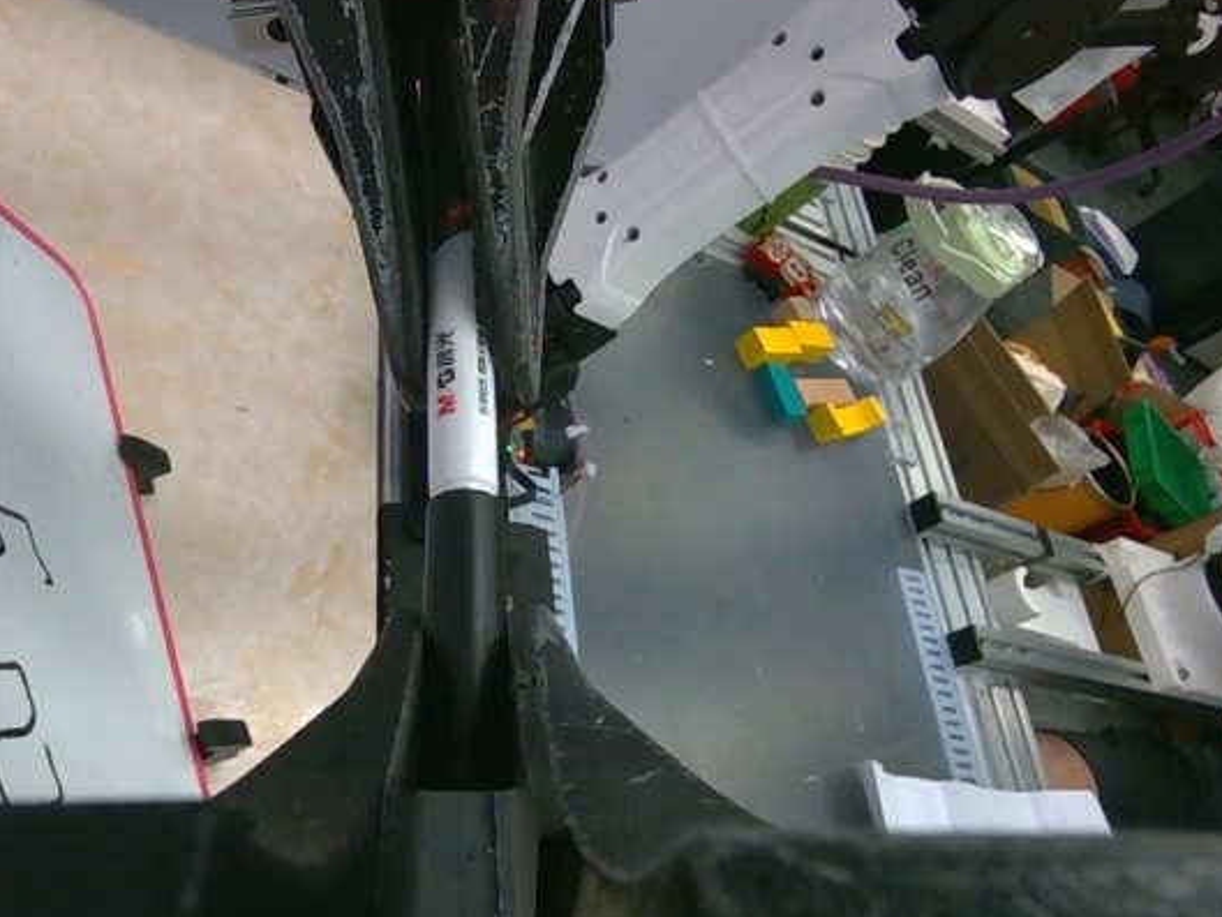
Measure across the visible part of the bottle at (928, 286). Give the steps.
Physical size ≈ 11.1 cm
Edges: (883, 235), (967, 331)
Size in the image = sqrt((967 - 883)^2 + (331 - 235)^2) = 128 px
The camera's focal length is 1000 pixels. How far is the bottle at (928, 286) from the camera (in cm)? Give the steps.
Distance from the camera = focal length * physical size / size in the image = 1000 * 11.1 / 128 = 86.7 cm
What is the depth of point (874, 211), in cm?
115.7
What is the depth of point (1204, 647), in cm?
92.2
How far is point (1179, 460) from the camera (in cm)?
264.4
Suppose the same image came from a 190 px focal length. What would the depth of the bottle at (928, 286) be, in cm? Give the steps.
Distance from the camera = focal length * physical size / size in the image = 190 * 11.1 / 128 = 16.5 cm
